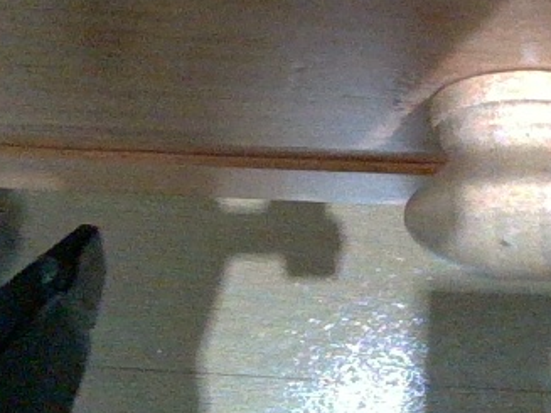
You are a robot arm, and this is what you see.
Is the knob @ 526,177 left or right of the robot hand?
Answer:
right
